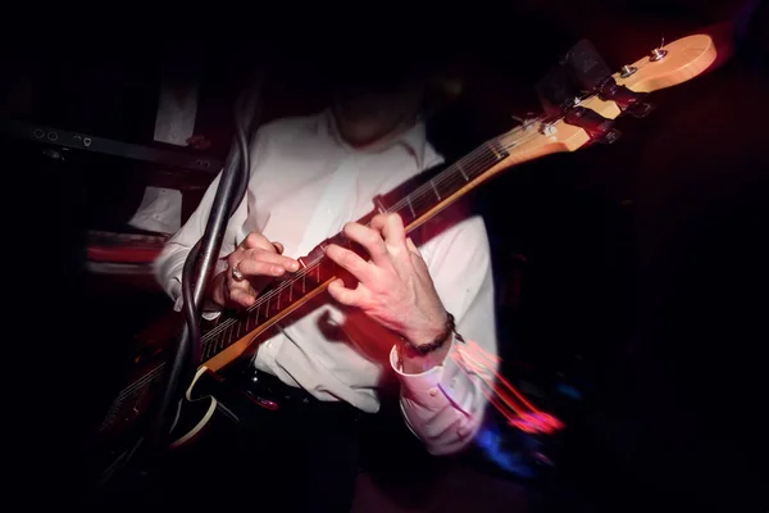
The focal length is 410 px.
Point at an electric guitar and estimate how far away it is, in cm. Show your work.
Pixel: (415, 214)
Opposite edges: (103, 435), (702, 35)
Apparent span = √((702 - 103)² + (435 - 35)²) = 720 px
Physical span ≈ 82.4 cm
Depth = focal length · physical span / apparent span = 410 · 82.4 / 720 = 46.9 cm
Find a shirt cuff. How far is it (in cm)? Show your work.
Pixel: (438, 382)
Opposite edges: (392, 368), (474, 393)
Apparent span = √((474 - 392)² + (393 - 368)²) = 86 px
Physical span ≈ 10.4 cm
Depth = focal length · physical span / apparent span = 410 · 10.4 / 86 = 49.6 cm
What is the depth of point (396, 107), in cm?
61.5
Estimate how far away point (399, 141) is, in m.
0.64
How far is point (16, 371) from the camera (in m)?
0.43
